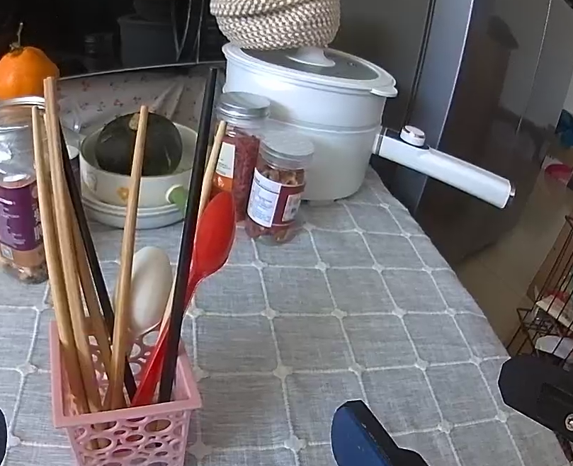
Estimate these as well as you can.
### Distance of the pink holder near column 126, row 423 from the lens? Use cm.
20.2

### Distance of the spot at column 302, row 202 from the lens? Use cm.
59.9

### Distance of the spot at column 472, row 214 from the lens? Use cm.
99.2

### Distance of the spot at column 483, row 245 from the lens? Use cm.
121.5

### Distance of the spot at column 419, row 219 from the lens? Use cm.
77.8

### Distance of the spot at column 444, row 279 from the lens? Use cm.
52.5

